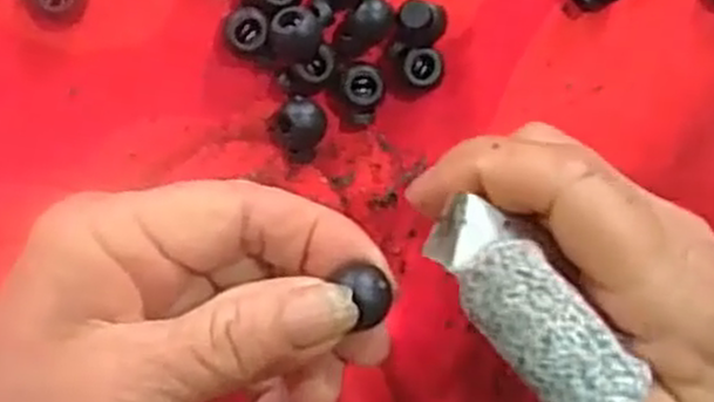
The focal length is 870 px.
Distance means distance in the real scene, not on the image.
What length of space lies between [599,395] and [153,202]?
110 mm

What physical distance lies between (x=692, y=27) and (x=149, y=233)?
185 millimetres

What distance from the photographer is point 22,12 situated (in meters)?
0.257

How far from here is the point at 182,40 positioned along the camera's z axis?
266mm

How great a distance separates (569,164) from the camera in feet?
0.653

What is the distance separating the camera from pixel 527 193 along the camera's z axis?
0.661ft

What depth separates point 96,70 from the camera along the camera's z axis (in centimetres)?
26.3

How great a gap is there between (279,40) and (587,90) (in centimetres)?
10.0

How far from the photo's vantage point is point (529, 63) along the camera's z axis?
0.275m

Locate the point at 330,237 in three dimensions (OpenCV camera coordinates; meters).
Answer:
(-0.006, 0.008, 0.215)

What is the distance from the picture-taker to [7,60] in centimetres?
25.8

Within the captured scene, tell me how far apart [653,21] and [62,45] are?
0.612 ft

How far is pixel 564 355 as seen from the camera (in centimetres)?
19.2

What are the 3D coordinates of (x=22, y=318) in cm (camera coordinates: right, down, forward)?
(-7.5, 2.5, 20.2)

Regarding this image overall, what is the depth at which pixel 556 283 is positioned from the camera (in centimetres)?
19.8

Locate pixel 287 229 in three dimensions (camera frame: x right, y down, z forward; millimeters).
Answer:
(-17, 6, 217)
